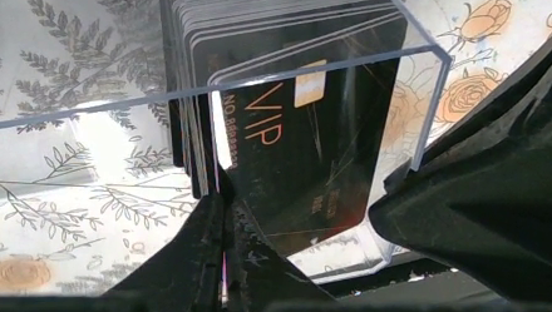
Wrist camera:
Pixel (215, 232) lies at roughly 11.1 centimetres from the camera.
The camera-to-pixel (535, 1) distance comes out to 20.3 centimetres.
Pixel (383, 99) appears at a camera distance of 13.6 centimetres.
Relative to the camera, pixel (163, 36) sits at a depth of 16.6 centimetres.
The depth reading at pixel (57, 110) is 17.8 centimetres.
